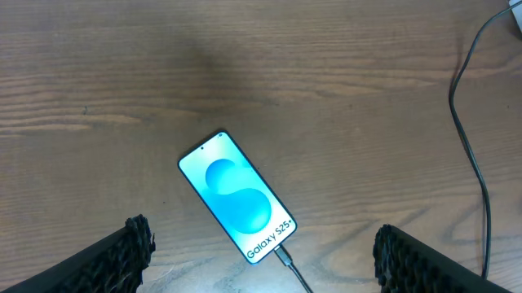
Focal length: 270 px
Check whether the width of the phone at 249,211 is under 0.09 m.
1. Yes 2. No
1. Yes
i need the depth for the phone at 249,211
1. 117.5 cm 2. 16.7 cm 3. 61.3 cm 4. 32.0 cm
4. 32.0 cm
